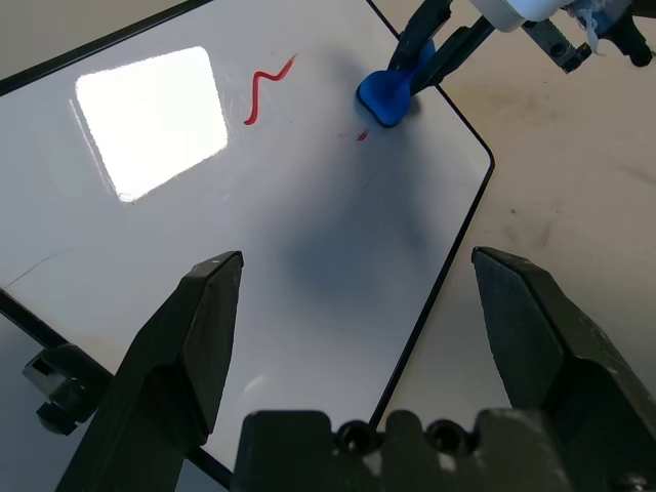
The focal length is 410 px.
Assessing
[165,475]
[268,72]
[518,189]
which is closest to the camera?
[165,475]

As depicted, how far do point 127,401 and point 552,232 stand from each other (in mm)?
279

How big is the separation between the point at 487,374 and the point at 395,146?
14.6 centimetres

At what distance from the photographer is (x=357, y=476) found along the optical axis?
2.09 inches

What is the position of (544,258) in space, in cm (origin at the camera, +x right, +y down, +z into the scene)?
(13.8, 0.7, 25.7)

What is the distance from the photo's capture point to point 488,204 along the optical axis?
29.2 cm

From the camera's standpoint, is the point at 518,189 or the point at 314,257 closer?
the point at 314,257

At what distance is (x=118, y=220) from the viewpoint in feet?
0.521

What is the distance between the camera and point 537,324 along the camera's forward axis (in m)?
0.084

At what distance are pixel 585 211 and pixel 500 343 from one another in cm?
23.9

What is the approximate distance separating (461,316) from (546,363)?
0.153 m

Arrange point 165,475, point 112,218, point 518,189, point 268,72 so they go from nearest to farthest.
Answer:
point 165,475
point 112,218
point 268,72
point 518,189

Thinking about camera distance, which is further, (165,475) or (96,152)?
(96,152)

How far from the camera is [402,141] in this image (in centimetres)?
26.6

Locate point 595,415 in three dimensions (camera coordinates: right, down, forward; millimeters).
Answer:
(47, 30, 71)

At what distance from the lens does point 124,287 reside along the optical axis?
0.154 m

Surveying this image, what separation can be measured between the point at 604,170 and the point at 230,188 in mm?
296

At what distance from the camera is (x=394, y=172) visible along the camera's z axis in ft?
0.828

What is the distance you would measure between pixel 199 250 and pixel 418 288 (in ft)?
0.407

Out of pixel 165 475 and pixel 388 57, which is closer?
pixel 165 475

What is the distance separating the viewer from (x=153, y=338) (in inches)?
3.10

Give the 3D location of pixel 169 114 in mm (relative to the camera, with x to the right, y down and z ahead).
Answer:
(-72, -61, 183)

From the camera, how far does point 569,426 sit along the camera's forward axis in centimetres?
7.8
